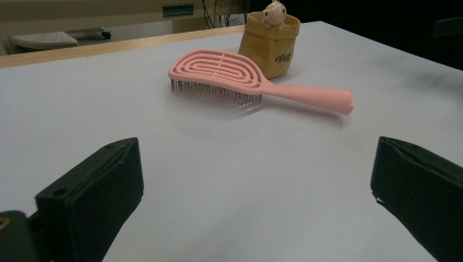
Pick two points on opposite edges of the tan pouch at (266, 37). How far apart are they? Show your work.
Real span ≈ 7.2 cm
Edges: (244, 32), (294, 44)
Span in pixels = sqrt((294 - 244)^2 + (44 - 32)^2) = 51 px
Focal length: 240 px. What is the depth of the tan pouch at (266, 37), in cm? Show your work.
Distance from the camera = focal length * real span / span in pixels = 240 * 7.2 / 51 = 33.9 cm
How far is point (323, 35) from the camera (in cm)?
55.9
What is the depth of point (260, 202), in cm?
18.6
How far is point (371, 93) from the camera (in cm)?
35.5
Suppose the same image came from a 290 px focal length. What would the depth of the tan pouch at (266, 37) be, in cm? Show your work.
Distance from the camera = focal length * real span / span in pixels = 290 * 7.2 / 51 = 40.9 cm
